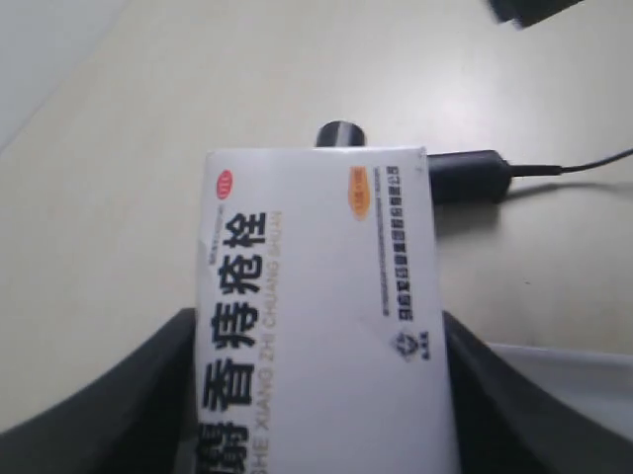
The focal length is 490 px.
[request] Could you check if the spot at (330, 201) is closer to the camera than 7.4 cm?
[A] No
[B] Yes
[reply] A
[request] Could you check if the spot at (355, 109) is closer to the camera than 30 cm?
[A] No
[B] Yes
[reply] A
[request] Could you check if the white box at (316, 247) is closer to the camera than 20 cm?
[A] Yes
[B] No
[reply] A
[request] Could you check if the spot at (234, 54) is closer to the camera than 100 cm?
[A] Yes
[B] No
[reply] A
